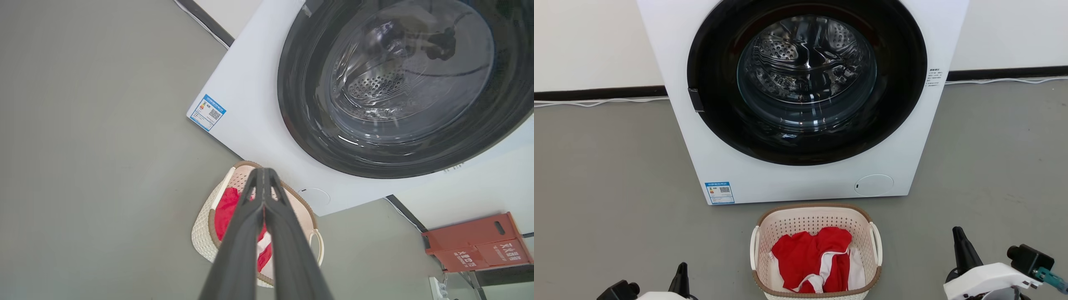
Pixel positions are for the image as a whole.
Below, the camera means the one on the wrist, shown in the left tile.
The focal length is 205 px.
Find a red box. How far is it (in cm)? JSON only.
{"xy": [475, 243], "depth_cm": 132.0}
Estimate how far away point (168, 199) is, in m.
0.51
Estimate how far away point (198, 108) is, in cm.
61.4
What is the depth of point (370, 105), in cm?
50.3
